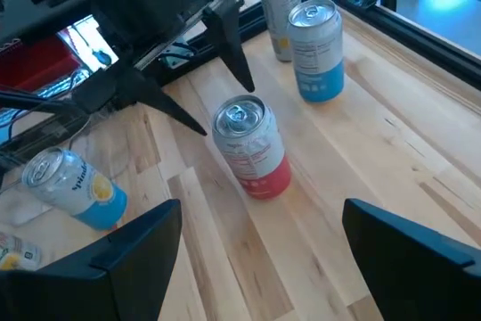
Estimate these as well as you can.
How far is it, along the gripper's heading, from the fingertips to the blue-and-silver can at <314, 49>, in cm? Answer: 26.9 cm
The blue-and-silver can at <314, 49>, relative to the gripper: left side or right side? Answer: Right
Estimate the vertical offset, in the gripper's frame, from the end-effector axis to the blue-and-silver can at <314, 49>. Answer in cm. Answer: Up by 6.0 cm
